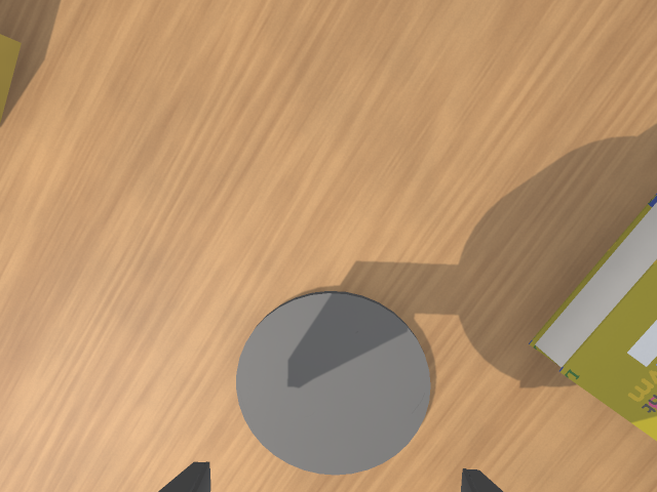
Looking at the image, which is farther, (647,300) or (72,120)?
(72,120)

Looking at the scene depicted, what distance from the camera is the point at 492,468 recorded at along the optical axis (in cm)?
19.6

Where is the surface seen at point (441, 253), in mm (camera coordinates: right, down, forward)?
(50, 3, 181)

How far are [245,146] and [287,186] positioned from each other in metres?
0.025

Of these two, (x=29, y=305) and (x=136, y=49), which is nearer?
(x=136, y=49)

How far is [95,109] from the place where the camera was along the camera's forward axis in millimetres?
178

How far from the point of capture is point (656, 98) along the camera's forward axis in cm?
16.7

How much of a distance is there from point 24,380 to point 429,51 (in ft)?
0.790

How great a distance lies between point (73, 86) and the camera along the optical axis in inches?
6.95

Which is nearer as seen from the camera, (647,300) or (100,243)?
(647,300)

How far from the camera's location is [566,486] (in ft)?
0.640

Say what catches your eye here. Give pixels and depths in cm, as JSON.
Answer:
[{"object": "coaster", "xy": [333, 382], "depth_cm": 18.8}]

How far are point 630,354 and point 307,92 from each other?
16.3 centimetres

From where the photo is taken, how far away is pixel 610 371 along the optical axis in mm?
157

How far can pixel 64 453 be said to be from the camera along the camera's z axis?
0.205m

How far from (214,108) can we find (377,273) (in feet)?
0.330

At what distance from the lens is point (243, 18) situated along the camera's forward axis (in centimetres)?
16.9

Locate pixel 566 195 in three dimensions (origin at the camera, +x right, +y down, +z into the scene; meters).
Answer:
(0.101, -0.022, 0.174)
